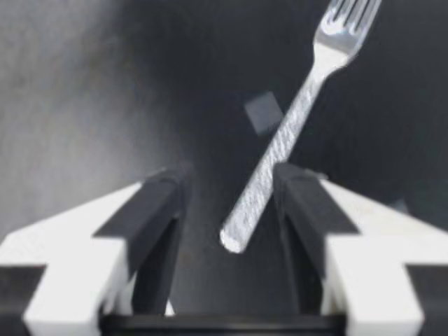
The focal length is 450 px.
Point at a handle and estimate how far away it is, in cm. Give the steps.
Position in the image: (240, 224)
Edge pixels: (228, 249), (316, 66)
Span in the image = sqrt((316 - 228)**2 + (249 - 66)**2) = 203 px
Real span ~ 12.3 cm
Depth = focal length * real span / span in the image = 450 * 12.3 / 203 = 27.3 cm
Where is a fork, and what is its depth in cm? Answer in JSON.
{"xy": [346, 22], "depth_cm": 26.0}
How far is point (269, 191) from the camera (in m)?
0.272
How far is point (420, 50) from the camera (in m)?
0.255
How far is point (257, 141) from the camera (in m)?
0.273
